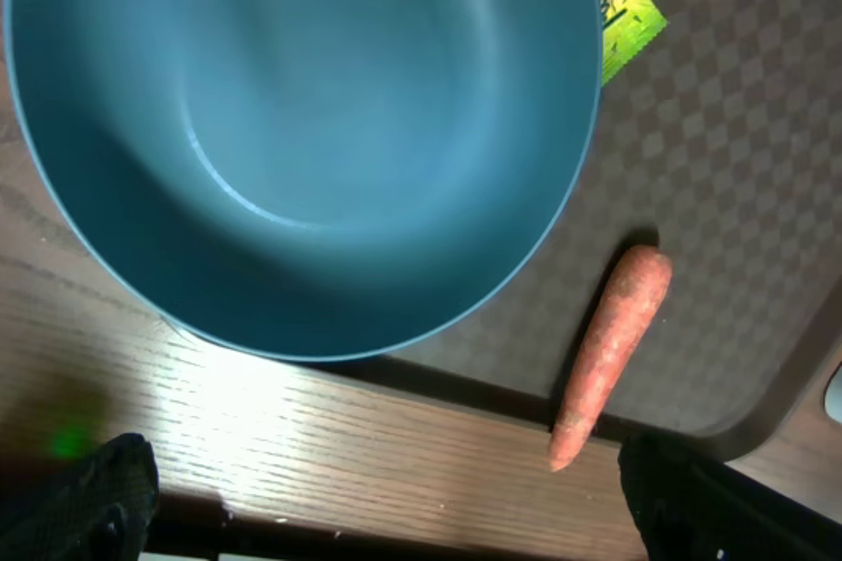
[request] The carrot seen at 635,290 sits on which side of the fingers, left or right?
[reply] right
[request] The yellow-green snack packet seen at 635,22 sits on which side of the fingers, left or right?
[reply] right
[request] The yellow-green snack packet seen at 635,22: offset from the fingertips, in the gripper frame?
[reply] right by 11.4 cm / up by 7.7 cm / forward by 18.6 cm
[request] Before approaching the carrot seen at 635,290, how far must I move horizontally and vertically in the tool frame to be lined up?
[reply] right by 13.0 cm / down by 4.7 cm
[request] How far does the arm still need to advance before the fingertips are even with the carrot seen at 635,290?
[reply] about 16.2 cm
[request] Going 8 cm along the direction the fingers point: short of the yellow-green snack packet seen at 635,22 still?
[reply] yes
